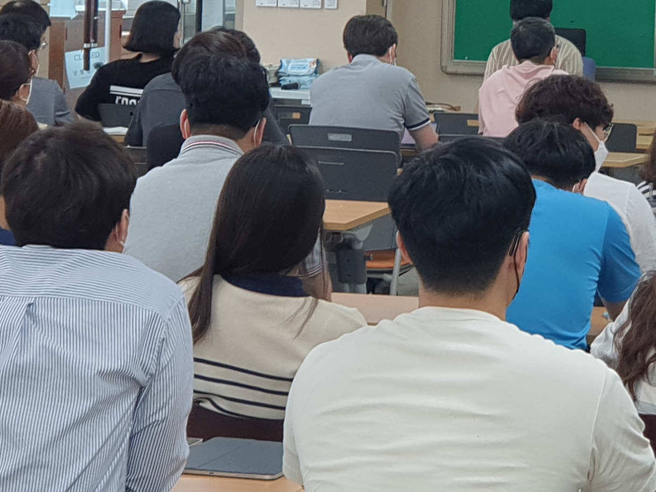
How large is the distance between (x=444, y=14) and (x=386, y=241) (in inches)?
180

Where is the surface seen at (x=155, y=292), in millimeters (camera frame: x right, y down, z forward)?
(-247, 66, 2747)

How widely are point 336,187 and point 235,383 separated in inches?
140

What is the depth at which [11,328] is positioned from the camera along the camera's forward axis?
2.69 metres

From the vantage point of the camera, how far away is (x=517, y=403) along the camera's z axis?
2.28 m

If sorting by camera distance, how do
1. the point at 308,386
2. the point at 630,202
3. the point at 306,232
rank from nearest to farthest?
1. the point at 308,386
2. the point at 306,232
3. the point at 630,202

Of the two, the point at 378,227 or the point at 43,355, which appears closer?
the point at 43,355

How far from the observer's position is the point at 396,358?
2363 mm

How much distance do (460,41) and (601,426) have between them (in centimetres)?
913

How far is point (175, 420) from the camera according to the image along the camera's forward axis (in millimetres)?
2791

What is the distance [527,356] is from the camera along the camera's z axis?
231 centimetres

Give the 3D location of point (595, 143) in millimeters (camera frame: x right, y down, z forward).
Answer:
(767, -293, 5322)

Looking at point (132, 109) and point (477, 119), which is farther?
point (477, 119)

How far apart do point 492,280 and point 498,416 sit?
206 millimetres

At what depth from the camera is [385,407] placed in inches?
92.4

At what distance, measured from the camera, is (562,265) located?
4.02 meters

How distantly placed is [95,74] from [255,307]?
4936 mm

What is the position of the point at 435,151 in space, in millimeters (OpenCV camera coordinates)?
(145, -127, 2524)

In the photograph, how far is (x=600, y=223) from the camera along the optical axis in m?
4.03

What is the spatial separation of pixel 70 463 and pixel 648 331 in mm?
1122

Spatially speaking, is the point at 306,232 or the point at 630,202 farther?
the point at 630,202

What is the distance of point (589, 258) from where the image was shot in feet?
13.2

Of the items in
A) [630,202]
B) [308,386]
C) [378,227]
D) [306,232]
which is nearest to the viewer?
[308,386]
